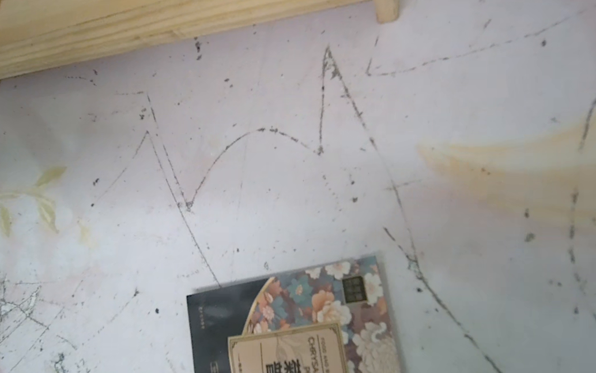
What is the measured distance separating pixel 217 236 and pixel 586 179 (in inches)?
5.64

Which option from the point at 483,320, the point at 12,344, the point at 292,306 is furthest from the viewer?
the point at 12,344

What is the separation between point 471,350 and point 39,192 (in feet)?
0.831

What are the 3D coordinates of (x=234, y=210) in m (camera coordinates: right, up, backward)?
(-0.032, -0.011, -0.186)

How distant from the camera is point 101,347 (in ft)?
0.617

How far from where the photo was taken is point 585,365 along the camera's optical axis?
0.133m

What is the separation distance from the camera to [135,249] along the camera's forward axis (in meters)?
0.198

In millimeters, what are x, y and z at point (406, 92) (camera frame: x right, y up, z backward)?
(44, 36, -176)

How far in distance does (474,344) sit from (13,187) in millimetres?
283

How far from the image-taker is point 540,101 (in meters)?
0.159

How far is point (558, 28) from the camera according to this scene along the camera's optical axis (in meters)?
0.164

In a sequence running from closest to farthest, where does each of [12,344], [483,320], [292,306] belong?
[483,320] < [292,306] < [12,344]

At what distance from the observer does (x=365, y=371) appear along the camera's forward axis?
0.490 feet

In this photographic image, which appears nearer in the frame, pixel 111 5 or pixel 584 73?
pixel 584 73

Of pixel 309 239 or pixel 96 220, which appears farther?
pixel 96 220

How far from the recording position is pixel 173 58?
8.88 inches

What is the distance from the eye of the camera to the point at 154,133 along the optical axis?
8.45 inches

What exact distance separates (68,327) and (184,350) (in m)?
0.080

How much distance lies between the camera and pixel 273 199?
181 mm

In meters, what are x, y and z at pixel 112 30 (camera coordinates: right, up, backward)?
(-0.107, 0.082, -0.214)

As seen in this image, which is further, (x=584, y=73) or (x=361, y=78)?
(x=361, y=78)

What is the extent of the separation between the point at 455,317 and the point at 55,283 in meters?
0.210

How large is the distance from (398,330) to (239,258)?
7.3 cm
